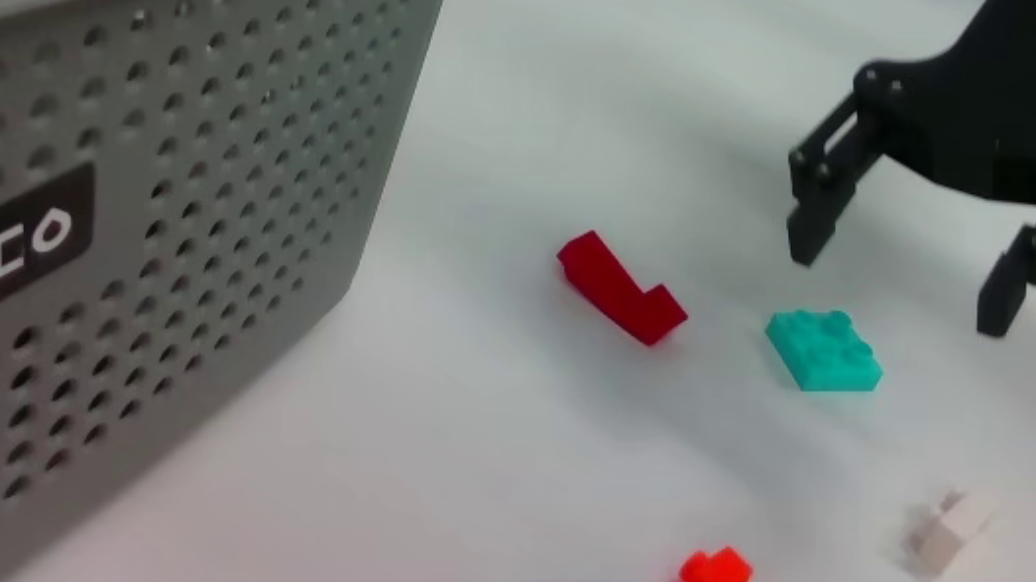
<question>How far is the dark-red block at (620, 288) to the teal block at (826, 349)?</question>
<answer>About 7.8 cm.</answer>
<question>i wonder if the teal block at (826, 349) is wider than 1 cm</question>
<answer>Yes.</answer>
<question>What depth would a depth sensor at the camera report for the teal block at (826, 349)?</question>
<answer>About 43.0 cm.</answer>
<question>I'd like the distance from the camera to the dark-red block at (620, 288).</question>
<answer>About 42.1 cm.</answer>
